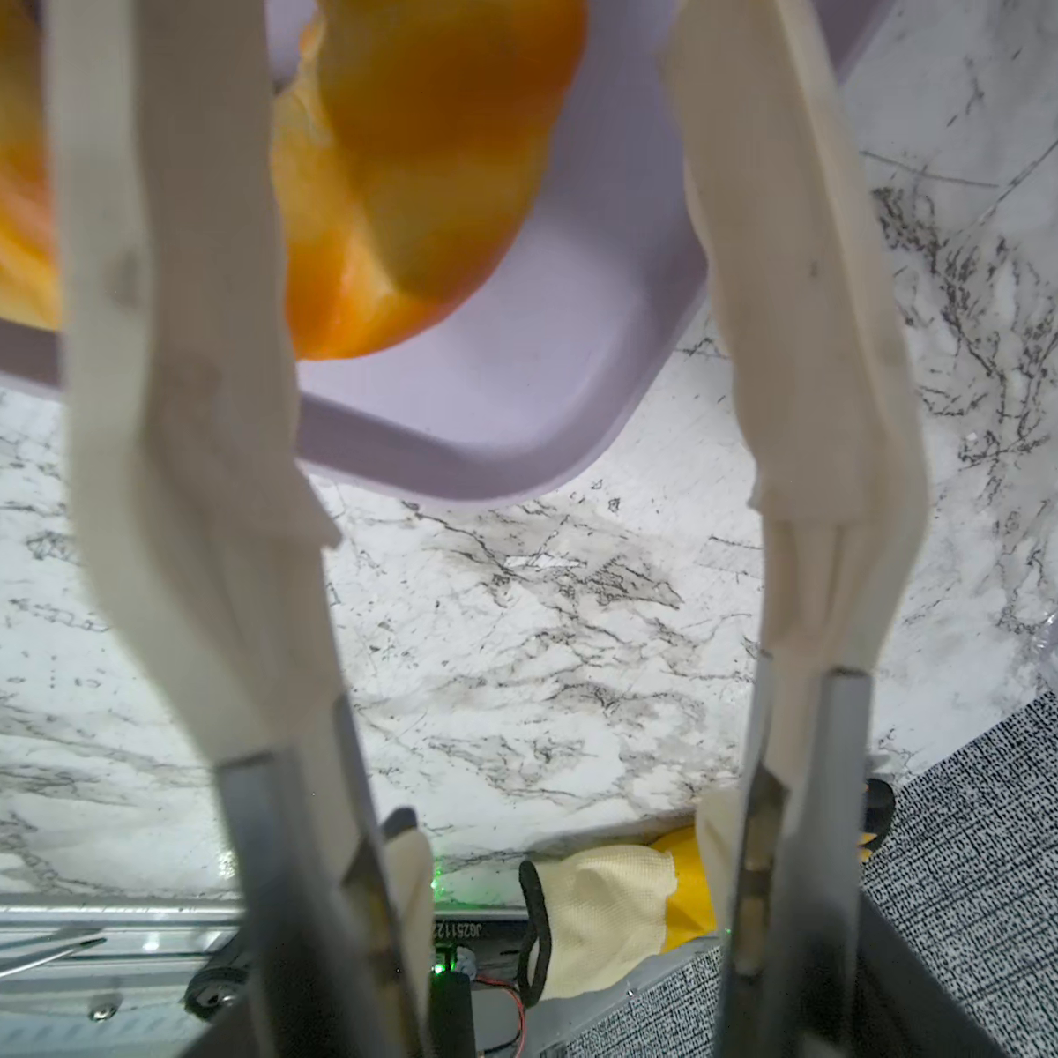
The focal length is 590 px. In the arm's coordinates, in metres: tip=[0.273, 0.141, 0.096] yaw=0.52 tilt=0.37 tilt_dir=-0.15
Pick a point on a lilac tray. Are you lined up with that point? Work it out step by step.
Lilac tray: at (488, 409)
Going straight down, the gripper lands at: (500, 501)
Gap right in the image: about -0.001 m
Gap up in the image: about 0.029 m
Image right, in the arm's axes = (cos(yaw), sin(yaw)) = (cos(0.52), sin(0.52)) = (0.868, 0.497)
Image up, in the arm's axes = (-sin(yaw), cos(yaw)) = (-0.497, 0.868)
Move = gap right * image right + gap up * image up = -0.001 * (0.868, 0.497) + 0.029 * (-0.497, 0.868) = (-0.015, 0.025) m
New position = tip + move = (0.273, 0.141) + (-0.015, 0.025) = (0.258, 0.166) m
Distance to move = sqrt((-0.015)^2 + 0.025^2) = 0.029 m
Lined up (within 0.02 m)? 0.029 >= 0.02, so no
